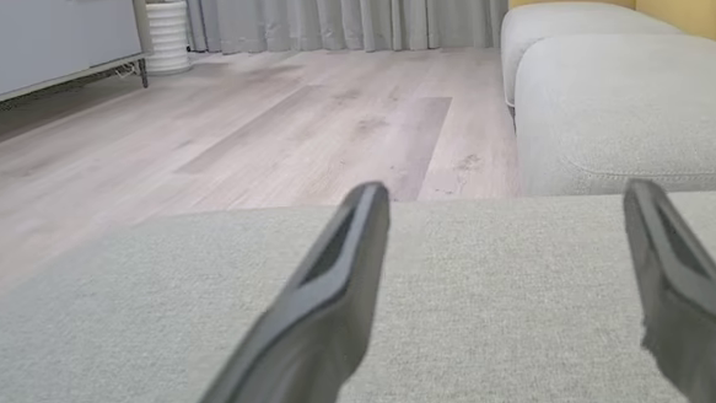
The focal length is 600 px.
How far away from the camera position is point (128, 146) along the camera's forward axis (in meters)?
2.163

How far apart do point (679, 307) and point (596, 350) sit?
23.7cm

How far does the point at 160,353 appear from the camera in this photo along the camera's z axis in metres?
0.360

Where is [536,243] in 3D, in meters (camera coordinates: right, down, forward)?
(0.123, 0.031, 0.408)

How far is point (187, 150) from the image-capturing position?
6.741ft

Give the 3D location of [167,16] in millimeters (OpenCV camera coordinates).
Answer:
(-943, -944, 3260)

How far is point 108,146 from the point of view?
2181 millimetres

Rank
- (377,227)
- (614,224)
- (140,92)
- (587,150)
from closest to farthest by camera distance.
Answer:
(377,227)
(614,224)
(587,150)
(140,92)

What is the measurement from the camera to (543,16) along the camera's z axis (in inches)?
82.89

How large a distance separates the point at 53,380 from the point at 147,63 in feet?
10.389

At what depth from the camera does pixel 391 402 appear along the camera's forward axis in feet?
0.947

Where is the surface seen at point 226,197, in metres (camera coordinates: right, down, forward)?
(-0.323, -0.015, 1.655)

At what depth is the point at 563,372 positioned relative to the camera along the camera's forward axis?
28.3 cm

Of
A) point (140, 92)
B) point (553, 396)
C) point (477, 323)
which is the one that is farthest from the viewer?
point (140, 92)

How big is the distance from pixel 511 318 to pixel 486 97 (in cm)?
221.7

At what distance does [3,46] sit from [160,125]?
0.537m

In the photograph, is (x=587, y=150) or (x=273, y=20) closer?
(x=587, y=150)

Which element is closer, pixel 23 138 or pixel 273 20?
pixel 23 138

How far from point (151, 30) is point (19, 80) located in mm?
1003

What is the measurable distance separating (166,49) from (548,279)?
3.274 metres

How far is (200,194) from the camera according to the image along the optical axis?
1.687m

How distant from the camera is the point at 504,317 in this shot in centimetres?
33.1

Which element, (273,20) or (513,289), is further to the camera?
(273,20)
